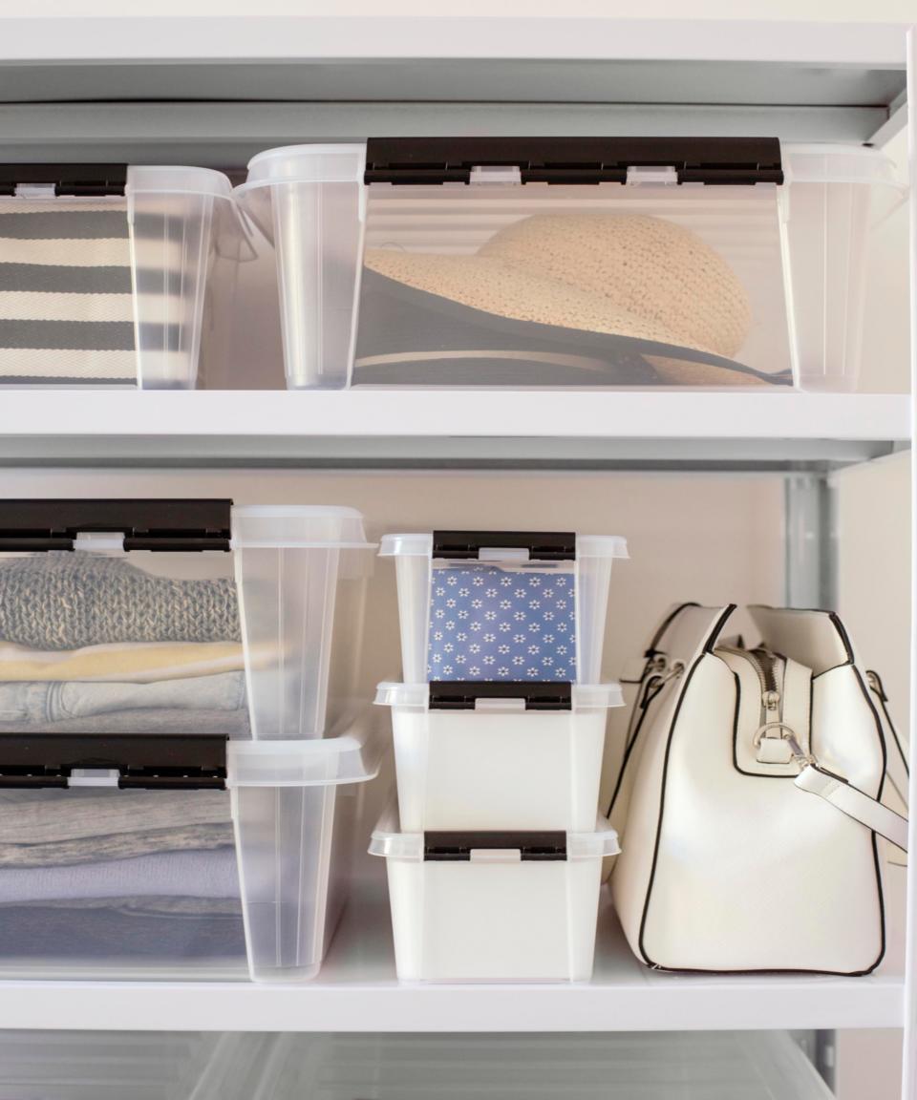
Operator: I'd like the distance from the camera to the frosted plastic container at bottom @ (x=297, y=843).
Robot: 42.3in or so.
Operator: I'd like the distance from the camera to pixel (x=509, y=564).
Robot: 41.8in or so.
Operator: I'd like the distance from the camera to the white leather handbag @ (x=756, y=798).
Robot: 42.1in or so.
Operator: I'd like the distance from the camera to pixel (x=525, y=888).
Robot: 42.0in or so.
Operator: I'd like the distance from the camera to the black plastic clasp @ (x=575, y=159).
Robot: 41.2in or so.
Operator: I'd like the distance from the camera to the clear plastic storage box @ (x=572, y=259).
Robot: 42.2in or so.
